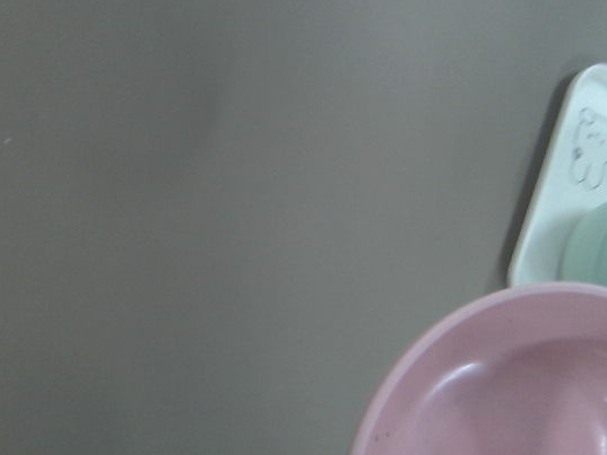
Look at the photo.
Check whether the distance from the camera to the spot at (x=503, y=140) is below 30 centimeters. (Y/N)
N
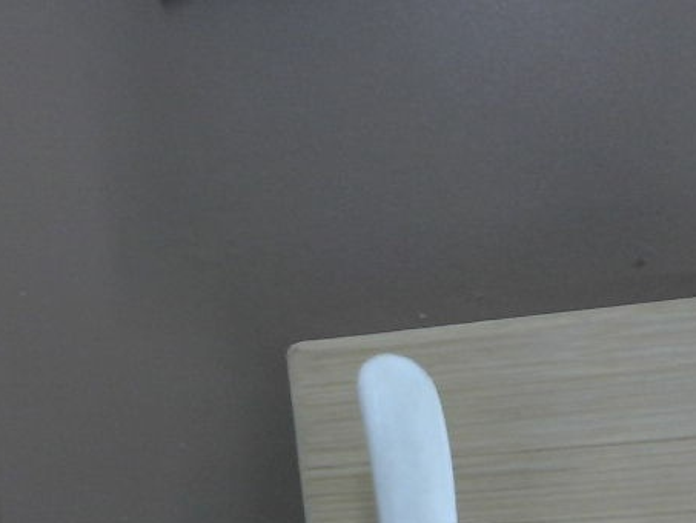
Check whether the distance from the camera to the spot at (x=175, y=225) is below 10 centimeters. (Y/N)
N
